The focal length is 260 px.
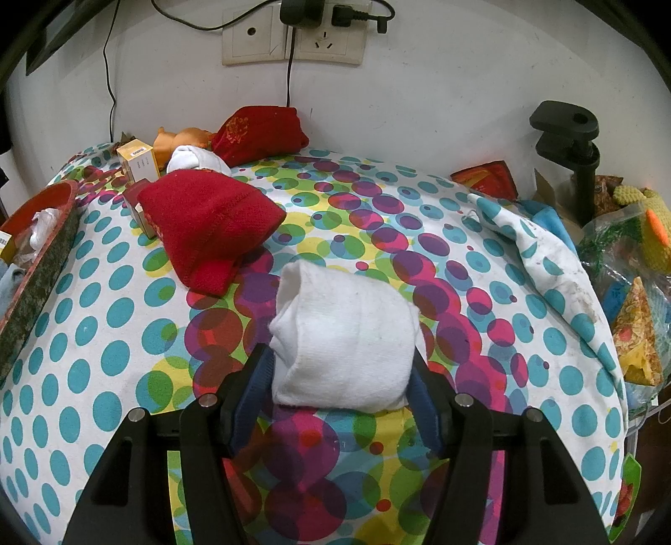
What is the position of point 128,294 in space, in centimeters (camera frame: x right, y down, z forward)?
(-14.2, 0.7, 13.5)

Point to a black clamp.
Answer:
(570, 151)

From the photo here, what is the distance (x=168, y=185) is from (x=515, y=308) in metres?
0.25

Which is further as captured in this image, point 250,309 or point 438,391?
point 250,309

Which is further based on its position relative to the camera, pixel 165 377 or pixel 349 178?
pixel 349 178

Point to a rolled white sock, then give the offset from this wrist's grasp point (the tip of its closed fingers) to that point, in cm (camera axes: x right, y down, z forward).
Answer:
(344, 336), offset (0.2, -1.8, -3.6)

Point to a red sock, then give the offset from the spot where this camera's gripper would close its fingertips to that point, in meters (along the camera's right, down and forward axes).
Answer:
[210, 222], offset (-0.068, -0.070, -0.005)

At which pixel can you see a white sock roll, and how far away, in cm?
(197, 162), 17.9 cm

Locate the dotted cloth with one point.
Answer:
(105, 315)

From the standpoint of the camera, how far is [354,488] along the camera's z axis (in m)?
0.09

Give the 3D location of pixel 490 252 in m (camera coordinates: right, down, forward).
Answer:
(0.136, -0.028, 0.197)

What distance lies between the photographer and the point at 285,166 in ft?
0.82

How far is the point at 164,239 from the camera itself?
12.7 cm

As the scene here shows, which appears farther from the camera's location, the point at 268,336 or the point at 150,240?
the point at 150,240

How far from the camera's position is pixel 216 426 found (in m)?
0.07

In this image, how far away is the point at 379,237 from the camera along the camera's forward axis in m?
0.19

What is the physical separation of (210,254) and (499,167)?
0.30m

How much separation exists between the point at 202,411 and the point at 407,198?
0.775 feet

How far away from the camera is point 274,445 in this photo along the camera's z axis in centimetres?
9.7

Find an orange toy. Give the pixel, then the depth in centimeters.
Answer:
[180, 141], 21.8 centimeters

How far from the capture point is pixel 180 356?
0.12m

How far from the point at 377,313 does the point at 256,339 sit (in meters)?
0.07

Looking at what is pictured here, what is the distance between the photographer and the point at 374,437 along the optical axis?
10.3cm
